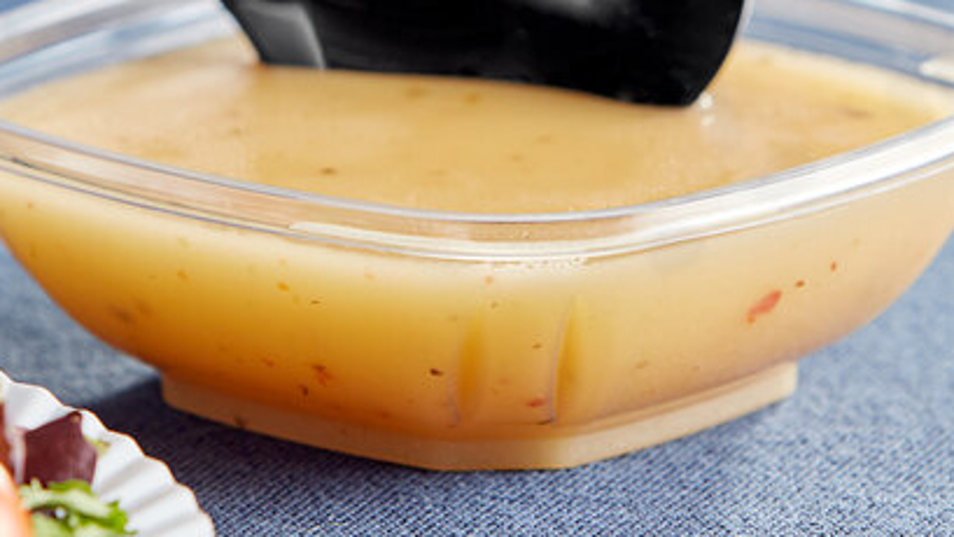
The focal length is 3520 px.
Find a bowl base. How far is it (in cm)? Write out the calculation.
Pixel: (502, 444)
Edges: (176, 407), (796, 384)
Apparent size = sqrt((796 - 176)**2 + (407 - 384)**2) = 620 px
Physical size ~ 9.6 cm
Distance from the camera = focal length * physical size / apparent size = 3520 * 9.6 / 620 = 54.5 cm
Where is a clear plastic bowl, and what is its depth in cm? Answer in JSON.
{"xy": [458, 276], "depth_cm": 50.6}
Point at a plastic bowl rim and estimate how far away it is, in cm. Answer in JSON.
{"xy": [463, 227], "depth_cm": 50.3}
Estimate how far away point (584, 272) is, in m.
0.508
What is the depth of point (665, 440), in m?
0.548
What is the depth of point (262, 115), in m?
0.562
